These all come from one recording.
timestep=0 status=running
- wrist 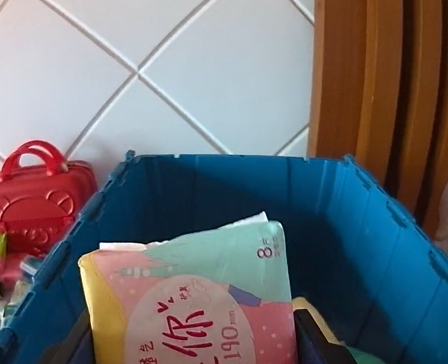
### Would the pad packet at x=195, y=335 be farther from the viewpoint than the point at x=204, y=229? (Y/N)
N

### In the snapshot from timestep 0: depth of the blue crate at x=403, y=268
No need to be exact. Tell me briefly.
It's roughly 0.33 m from the lens.

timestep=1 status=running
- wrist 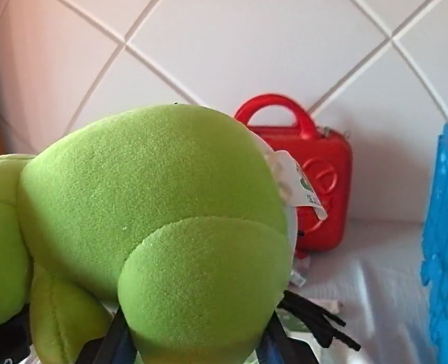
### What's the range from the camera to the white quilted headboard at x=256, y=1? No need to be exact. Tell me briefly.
Roughly 0.61 m.

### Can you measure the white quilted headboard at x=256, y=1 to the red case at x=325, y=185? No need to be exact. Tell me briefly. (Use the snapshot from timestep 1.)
~0.40 m

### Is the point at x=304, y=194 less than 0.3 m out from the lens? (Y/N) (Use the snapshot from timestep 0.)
N

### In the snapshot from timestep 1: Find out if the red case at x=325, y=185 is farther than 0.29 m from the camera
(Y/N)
Y

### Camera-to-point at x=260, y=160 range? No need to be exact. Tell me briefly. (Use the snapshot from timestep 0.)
Roughly 0.57 m.

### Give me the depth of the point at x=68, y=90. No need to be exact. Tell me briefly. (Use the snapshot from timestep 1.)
The point at x=68, y=90 sits about 0.75 m away.

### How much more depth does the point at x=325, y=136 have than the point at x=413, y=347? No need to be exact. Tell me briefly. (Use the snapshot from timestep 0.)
Roughly 0.49 m.

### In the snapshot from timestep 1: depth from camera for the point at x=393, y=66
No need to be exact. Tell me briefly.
0.60 m from the camera.

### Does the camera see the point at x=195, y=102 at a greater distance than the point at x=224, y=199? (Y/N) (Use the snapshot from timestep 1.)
Y

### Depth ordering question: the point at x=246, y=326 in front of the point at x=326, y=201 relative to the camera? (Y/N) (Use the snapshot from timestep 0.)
Y

